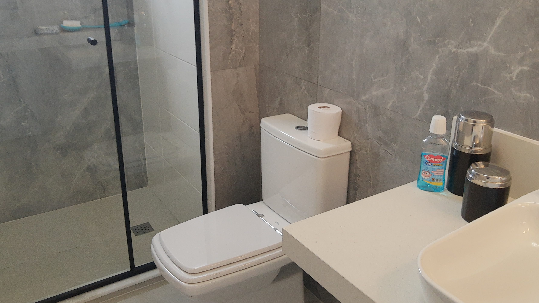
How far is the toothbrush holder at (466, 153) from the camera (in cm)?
109.9
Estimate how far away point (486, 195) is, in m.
0.944
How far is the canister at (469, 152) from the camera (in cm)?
109.9
